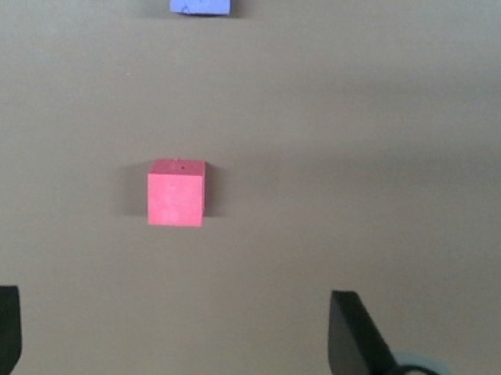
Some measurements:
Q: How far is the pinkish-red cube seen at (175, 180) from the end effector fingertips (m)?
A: 0.404
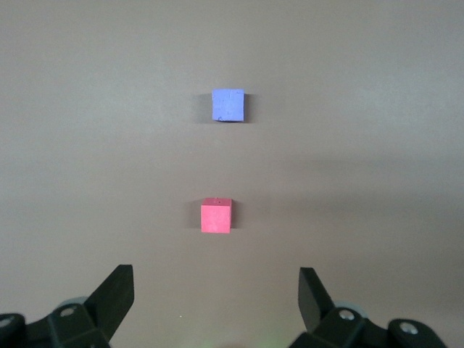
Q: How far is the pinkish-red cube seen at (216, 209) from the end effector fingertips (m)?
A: 0.412
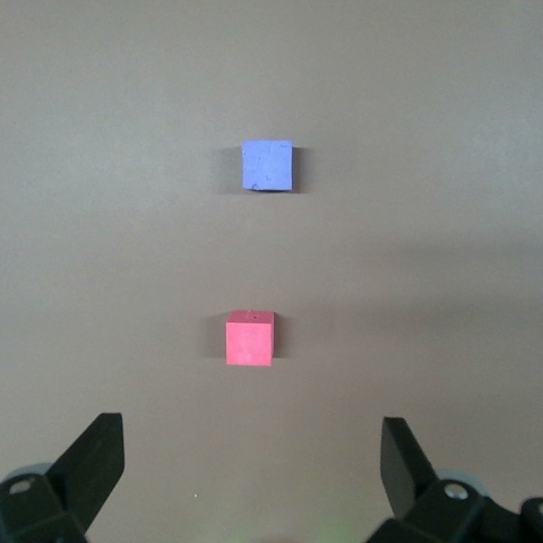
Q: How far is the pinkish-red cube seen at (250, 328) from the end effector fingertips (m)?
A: 0.410
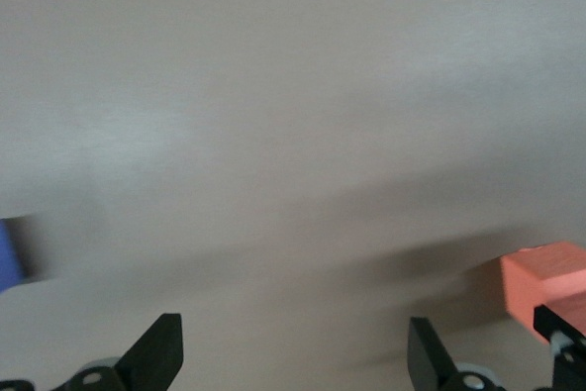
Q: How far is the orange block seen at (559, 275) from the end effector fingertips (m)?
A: 0.245
